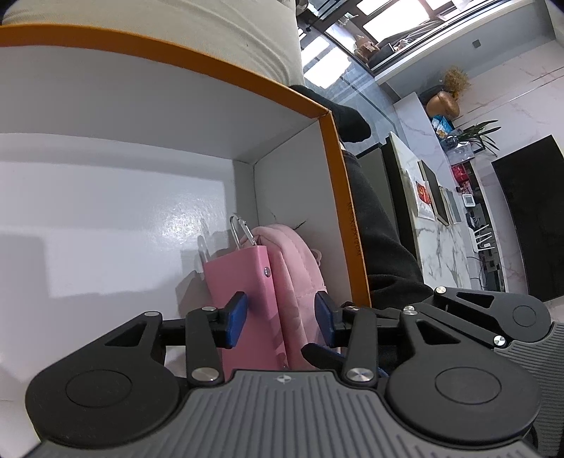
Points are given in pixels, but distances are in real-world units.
**Question:** Quick check: how far is the spot at pixel <284, 98> from the spot at pixel <374, 35>?
**Answer:** 269.7 centimeters.

**Question:** how about the spot at pixel <154, 342>, is it farther than 4 centimeters from the camera
**Answer:** Yes.

**Question:** Hey, which is nearer the camera, the spot at pixel <261, 36> or the spot at pixel <172, 205>?
**Answer:** The spot at pixel <172, 205>.

